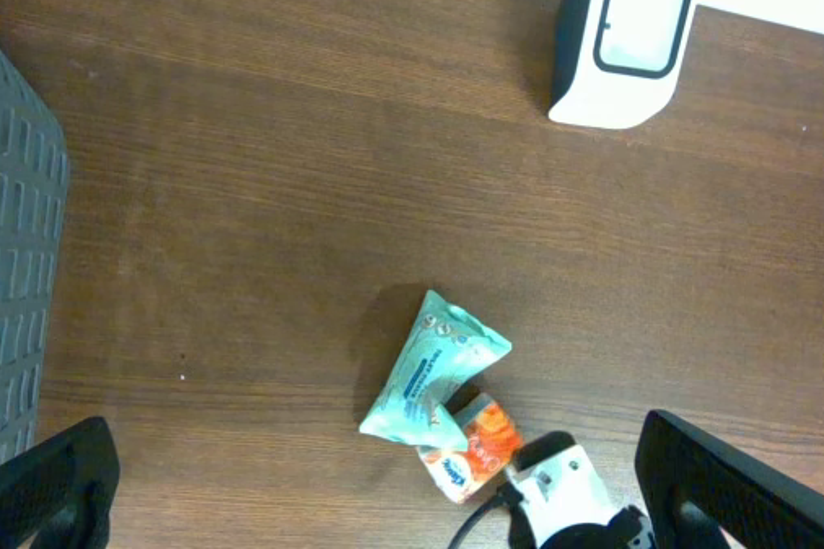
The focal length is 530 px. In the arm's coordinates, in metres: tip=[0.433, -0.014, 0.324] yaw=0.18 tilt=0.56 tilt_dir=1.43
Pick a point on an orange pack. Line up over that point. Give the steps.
Orange pack: at (461, 468)
Going straight down, the gripper lands at: (299, 329)
Gap right in the picture ≈ 0.129 m
Gap up in the picture ≈ -0.109 m
Picture right, in the arm's axes = (cos(yaw), sin(yaw)) = (cos(0.18), sin(0.18)) = (0.984, 0.179)
Picture up, in the arm's axes = (-sin(yaw), cos(yaw)) = (-0.179, 0.984)
Move = gap right × picture right + gap up × picture up = 0.129 × (0.984, 0.179) + (-0.109) × (-0.179, 0.984) = (0.146, -0.084) m
Goal = tip + move = (0.433, -0.014) + (0.146, -0.084) = (0.579, -0.098) m
Length of the move = √(0.146² + (-0.084)²) = 0.168 m
Lined up before the move (within 0.02 m)? 0.168 ≥ 0.02, so no
